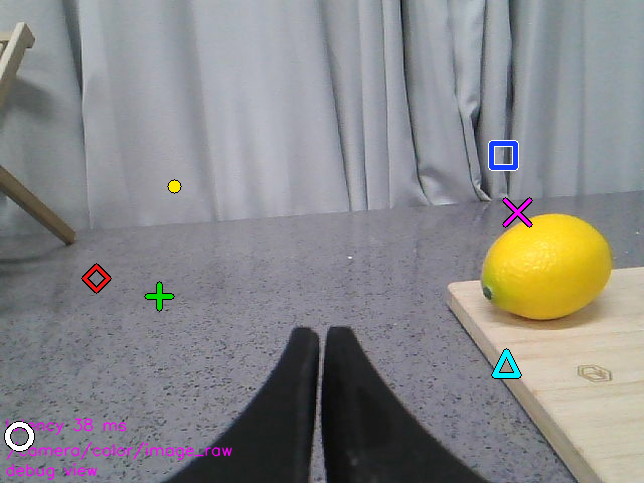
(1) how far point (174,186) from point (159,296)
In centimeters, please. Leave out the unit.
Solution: 27.7
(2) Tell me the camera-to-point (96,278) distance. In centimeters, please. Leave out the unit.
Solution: 51.4
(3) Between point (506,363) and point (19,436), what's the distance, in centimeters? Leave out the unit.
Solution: 27.3
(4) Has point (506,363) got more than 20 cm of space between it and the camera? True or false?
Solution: True.
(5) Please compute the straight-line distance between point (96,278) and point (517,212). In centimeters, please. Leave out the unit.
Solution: 52.1
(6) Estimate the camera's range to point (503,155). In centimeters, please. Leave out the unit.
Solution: 71.3
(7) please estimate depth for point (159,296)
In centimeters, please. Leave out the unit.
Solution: 45.6
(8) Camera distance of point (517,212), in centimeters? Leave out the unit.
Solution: 66.5
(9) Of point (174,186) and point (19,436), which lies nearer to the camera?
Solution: point (19,436)
